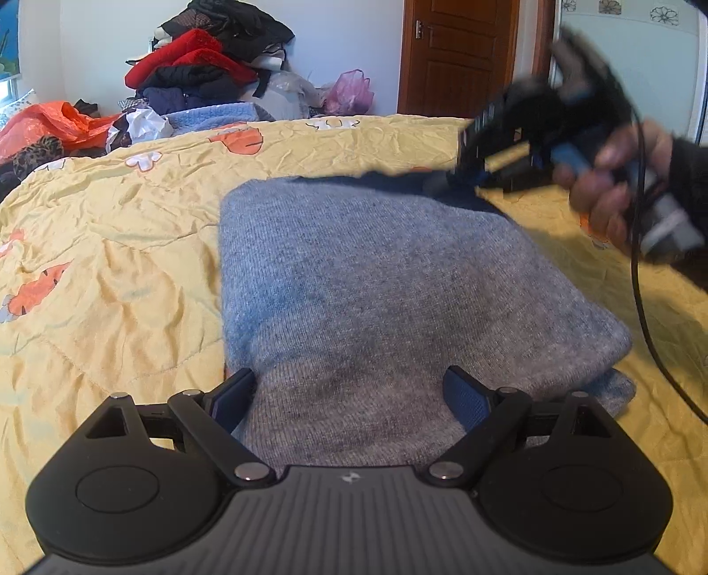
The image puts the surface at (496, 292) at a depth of 0.5 ft.
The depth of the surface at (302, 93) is 5.3 ft.
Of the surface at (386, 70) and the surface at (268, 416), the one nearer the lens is the surface at (268, 416).
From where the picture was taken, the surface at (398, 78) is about 6.4 ft away.
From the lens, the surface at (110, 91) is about 5.3 ft away.
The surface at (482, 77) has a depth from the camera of 6.3 ft.
